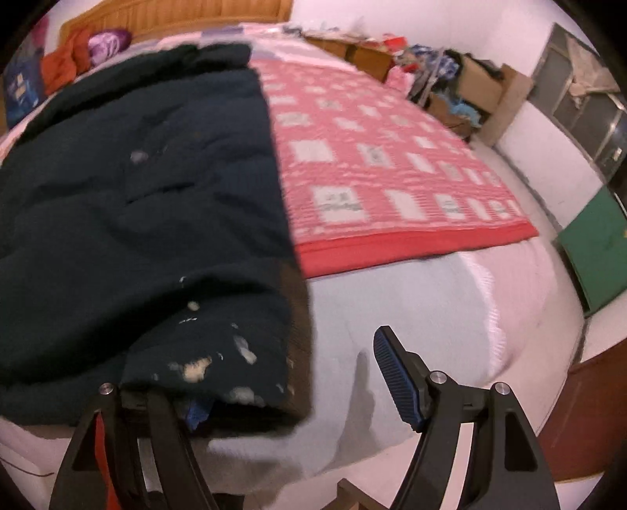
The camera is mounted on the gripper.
Q1. At which pixel can you see the white sheet, and how far away, in inches?
A1. (412,314), 6.1 in

Q2. Identify the one closer to the camera: pixel (354,263) or pixel (483,132).
A2. The nearer to the camera, of pixel (354,263) and pixel (483,132), is pixel (354,263).

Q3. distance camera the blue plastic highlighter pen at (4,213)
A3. The camera can't see the blue plastic highlighter pen from here.

Q4. How much is the distance from pixel (263,283) to pixel (202,212)?
A4. The Euclidean distance from pixel (263,283) to pixel (202,212) measures 2.6 in.

